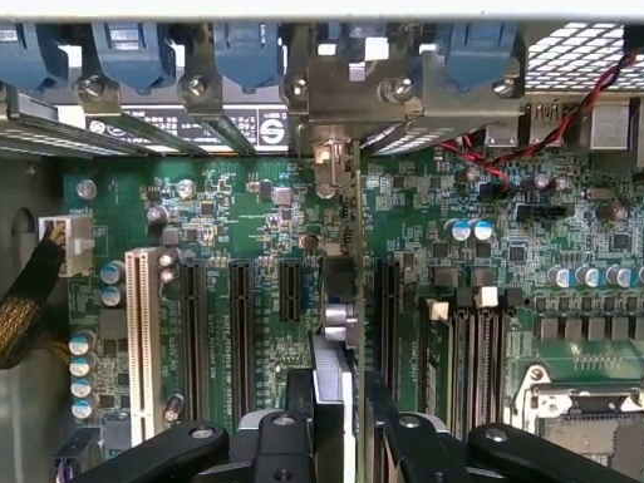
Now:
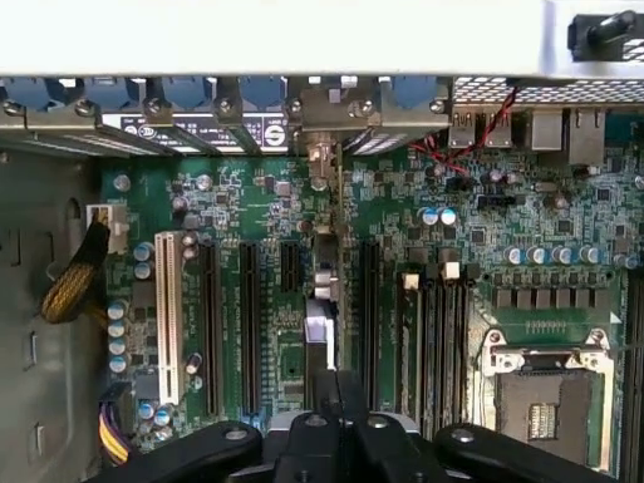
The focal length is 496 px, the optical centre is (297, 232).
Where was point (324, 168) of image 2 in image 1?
[336, 173]
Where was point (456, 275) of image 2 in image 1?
[494, 302]
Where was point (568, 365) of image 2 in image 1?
[624, 408]
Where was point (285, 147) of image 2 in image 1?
[285, 146]
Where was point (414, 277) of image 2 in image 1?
[443, 306]
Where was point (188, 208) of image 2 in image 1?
[167, 220]
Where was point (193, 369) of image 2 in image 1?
[174, 414]
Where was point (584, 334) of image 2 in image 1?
[643, 370]
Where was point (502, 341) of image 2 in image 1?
[546, 379]
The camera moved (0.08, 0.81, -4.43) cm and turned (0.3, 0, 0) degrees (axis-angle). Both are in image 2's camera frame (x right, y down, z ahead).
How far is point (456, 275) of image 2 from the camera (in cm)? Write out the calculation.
Same point in image 1: (494, 302)
Lens distortion: small
With the camera's turn undone = (494, 302) rotated by (-0.3, 0, 0) degrees = (494, 305)
Parallax in x = 494 - 456 = 38 px
Pixels from centre = 494 - 297 = 197 px
Depth = (focal length * move right - pixels from centre * move ahead) / parallax = (496 * 0.08 - 197 * (-4.43)) / 38 = (39.68 - (-872.71)) / 38 = 912.39 / 38 = 24.0 cm
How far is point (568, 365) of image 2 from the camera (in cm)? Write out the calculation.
Same point in image 1: (624, 408)
Lens distortion: small
With the camera's turn undone = (624, 408) rotated by (-0.3, 0, 0) degrees = (625, 411)
Parallax in x = 625 - 568 = 57 px
Pixels from centre = 625 - 297 = 328 px
Depth = (focal length * move right - pixels from centre * move ahead) / parallax = (496 * 0.08 - 328 * (-4.43)) / 57 = (39.68 - (-1453.04)) / 57 = 1492.72 / 57 = 26.2 cm
